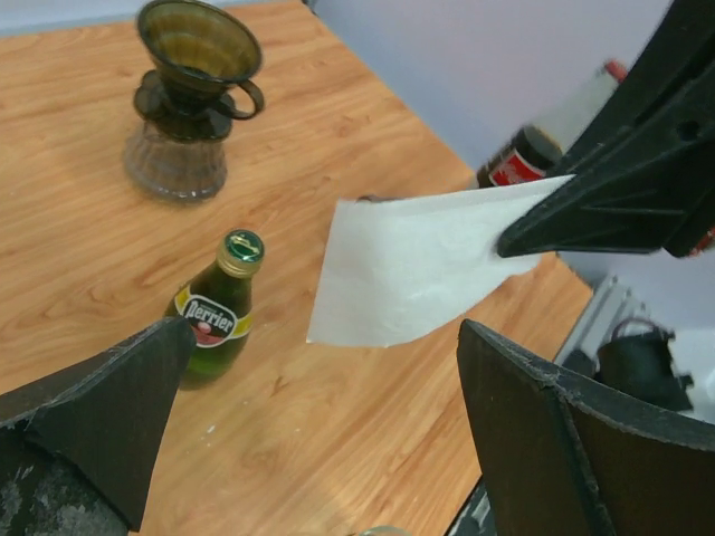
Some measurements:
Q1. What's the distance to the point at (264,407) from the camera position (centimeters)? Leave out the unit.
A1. 43.2

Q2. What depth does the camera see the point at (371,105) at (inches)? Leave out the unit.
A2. 30.4

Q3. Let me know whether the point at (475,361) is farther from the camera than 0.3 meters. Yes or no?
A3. no

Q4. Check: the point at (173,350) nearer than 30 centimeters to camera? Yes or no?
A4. yes

